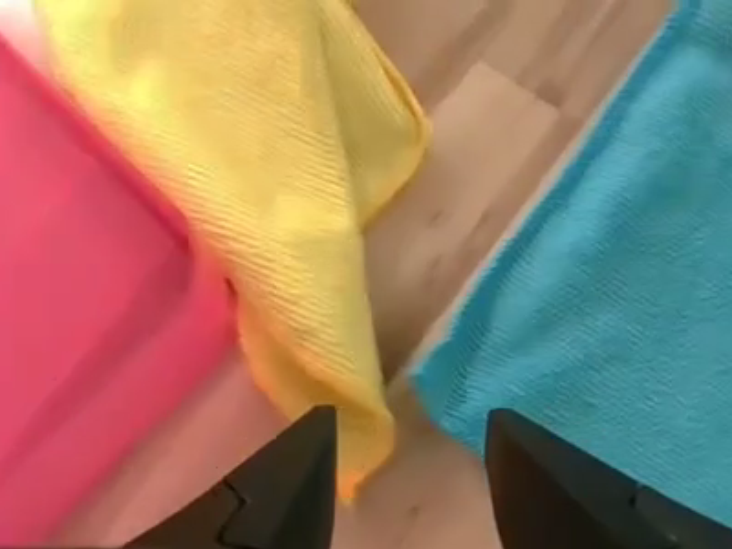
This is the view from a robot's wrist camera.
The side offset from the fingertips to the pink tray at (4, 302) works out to 5.6 inches to the left.
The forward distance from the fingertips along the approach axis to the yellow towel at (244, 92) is 3.0 inches.
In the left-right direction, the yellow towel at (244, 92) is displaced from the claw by 1.7 inches to the left.
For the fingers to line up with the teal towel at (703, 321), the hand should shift 3.9 inches to the right.
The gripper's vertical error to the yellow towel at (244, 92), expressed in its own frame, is 2.5 inches up.
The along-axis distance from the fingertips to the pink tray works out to 4.2 inches.
